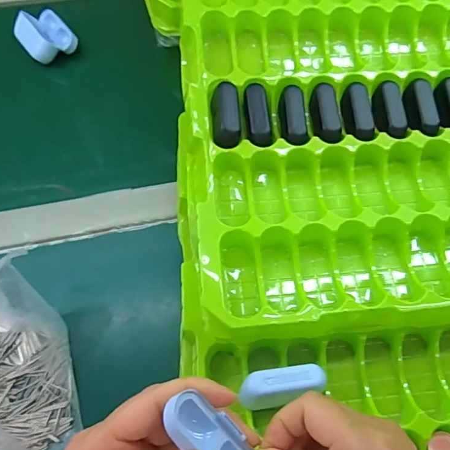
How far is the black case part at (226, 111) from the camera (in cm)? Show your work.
Endpoints: (223, 81), (227, 148)
Physical size ≈ 5.9 cm
Apparent size = √((227 − 223)² + (148 − 81)²) = 67 px
Focal length ≈ 390 px
Distance = focal length × physical size / apparent size = 390 × 5.9 / 67 = 34.3 cm
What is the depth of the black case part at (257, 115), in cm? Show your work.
Endpoints: (253, 83), (261, 147)
Physical size ≈ 5.7 cm
Apparent size = √((261 − 253)² + (147 − 83)²) = 64 px
Distance = focal length × physical size / apparent size = 390 × 5.7 / 64 = 34.7 cm
